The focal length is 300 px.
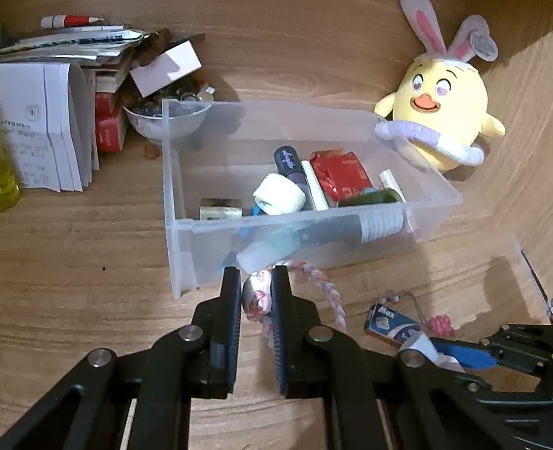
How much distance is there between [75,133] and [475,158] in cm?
46.4

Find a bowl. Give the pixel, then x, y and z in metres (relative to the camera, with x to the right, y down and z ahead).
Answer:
(149, 124), at (-0.132, -0.104, 0.279)

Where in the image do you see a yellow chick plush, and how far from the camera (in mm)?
(442, 106), 336 mm

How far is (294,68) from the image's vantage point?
38.0 centimetres

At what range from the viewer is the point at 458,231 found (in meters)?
0.334

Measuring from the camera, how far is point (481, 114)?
0.327m

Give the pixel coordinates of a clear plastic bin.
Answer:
[173, 198]

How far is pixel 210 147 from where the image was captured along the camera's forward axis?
0.302 m

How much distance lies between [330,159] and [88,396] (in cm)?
30.7

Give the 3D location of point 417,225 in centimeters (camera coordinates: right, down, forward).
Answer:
(12.7, 0.2, 24.8)

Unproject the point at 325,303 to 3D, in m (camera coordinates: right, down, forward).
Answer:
(0.040, 0.063, 0.229)

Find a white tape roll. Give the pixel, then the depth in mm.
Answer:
[277, 193], 244 mm

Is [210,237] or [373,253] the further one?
[373,253]

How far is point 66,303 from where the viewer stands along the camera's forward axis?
175mm

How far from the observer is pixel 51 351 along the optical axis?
14.7 cm

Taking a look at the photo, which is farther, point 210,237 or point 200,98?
point 200,98

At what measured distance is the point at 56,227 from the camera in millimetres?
215

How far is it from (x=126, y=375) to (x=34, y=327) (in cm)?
15.9

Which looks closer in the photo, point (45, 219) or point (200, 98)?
point (45, 219)

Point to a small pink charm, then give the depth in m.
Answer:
(256, 300), 0.119 m

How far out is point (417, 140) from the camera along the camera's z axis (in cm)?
35.3

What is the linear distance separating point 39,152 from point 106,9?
19.6 centimetres
